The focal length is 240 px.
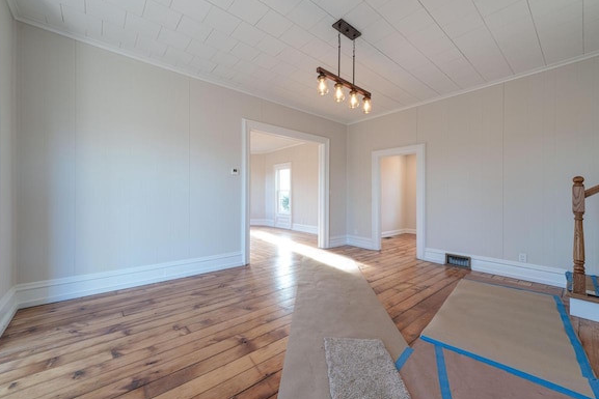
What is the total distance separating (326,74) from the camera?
2.41 metres

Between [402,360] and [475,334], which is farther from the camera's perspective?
[475,334]

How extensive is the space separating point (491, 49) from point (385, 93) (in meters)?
1.46

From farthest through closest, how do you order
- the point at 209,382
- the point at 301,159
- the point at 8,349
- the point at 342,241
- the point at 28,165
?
the point at 301,159
the point at 342,241
the point at 28,165
the point at 8,349
the point at 209,382

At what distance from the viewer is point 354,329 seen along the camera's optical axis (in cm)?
204

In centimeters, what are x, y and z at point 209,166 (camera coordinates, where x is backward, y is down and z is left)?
(-361, -50, 138)

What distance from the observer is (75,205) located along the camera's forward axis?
2.60 meters

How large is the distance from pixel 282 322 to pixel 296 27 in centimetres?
291

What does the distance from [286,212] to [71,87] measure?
662 centimetres

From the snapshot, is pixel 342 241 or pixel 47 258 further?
pixel 342 241

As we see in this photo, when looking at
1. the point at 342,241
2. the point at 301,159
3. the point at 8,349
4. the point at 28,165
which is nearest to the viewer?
the point at 8,349

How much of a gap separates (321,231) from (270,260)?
1.58 m

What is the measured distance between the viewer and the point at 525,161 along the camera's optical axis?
350 cm

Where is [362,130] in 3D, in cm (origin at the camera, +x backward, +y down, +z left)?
(-553, -156, -141)

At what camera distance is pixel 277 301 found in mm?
2630

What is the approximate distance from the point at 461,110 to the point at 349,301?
3.62 metres

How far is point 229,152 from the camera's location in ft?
12.5

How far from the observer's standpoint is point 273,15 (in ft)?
7.68

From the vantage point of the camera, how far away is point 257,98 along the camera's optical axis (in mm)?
4181

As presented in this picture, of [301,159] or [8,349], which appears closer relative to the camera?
[8,349]

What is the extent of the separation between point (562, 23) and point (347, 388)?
151 inches

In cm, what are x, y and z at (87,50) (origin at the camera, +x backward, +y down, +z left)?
(-269, -170, 242)

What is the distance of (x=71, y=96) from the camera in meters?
2.59
